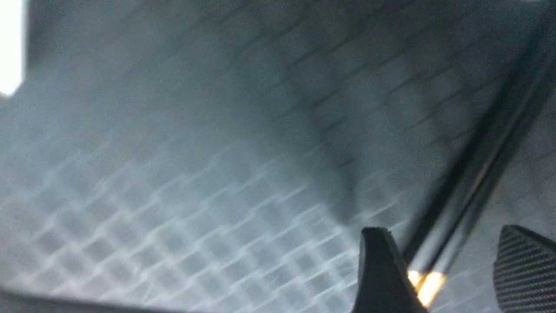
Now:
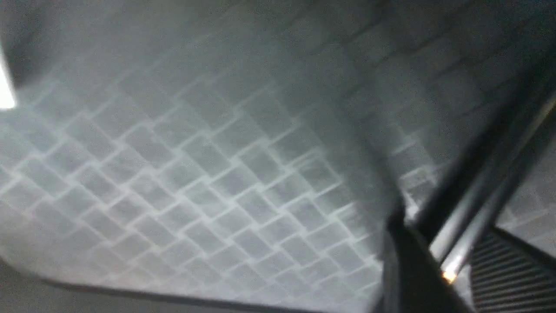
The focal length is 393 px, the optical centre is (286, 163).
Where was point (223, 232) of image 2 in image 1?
[190, 236]
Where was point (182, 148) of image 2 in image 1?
[163, 149]
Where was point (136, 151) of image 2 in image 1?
[120, 150]
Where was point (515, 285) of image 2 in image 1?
on the gripper
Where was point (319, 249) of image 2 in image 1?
[278, 255]
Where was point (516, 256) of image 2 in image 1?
on the gripper
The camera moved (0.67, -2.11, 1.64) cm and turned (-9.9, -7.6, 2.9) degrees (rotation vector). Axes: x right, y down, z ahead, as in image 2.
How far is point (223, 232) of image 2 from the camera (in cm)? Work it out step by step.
In image 1: (190, 236)
Lens distortion: small
With the camera's turn undone = (190, 236) rotated by (9.9, 7.6, -2.9) degrees = (247, 170)
Disparity in y = 170 − 232 = -62 px
Pixels from centre = 170 − 163 = 7 px
Depth = (focal length × move down − pixels from centre × move ahead) ÷ disparity = (393 × (-2.11) − 7 × 1.64) ÷ (-62) = (-829.23 − 11.48) ÷ (-62) = -840.71 ÷ (-62) = 13.6 cm
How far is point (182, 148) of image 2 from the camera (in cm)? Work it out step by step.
In image 1: (163, 149)
Lens distortion: small
With the camera's turn undone = (163, 149) rotated by (9.9, 7.6, -2.9) degrees = (214, 86)
Disparity in y = 86 − 148 = -62 px
Pixels from centre = 86 − 163 = -77 px
Depth = (focal length × move down − pixels from centre × move ahead) ÷ disparity = (393 × (-2.11) − (-77) × 1.64) ÷ (-62) = (-829.23 − (-126.28)) ÷ (-62) = -702.95 ÷ (-62) = 11.3 cm
